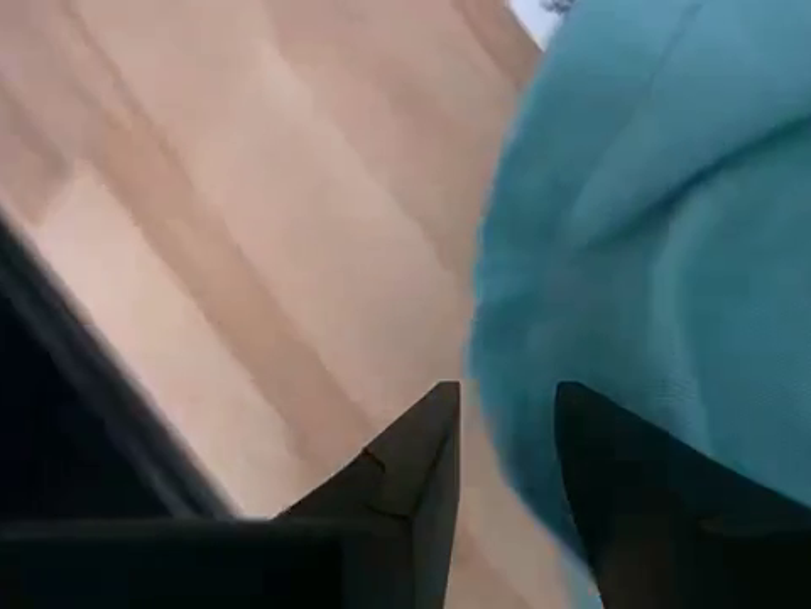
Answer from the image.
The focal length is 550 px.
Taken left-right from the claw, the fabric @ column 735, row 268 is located 3.8cm to the right.
